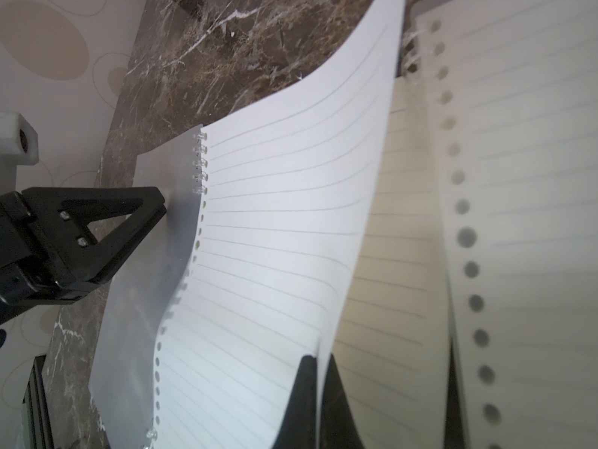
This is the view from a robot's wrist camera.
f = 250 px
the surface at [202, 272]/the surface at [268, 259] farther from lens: The surface at [202, 272]
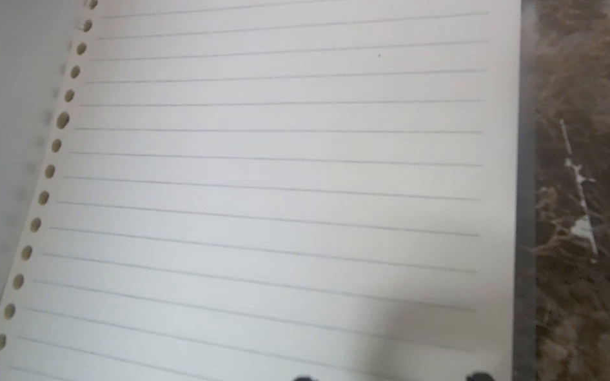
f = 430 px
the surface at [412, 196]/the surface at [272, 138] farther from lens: The surface at [272, 138]
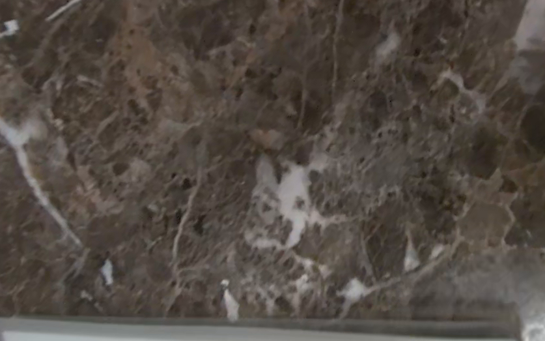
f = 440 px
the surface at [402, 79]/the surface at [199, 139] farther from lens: The surface at [199, 139]
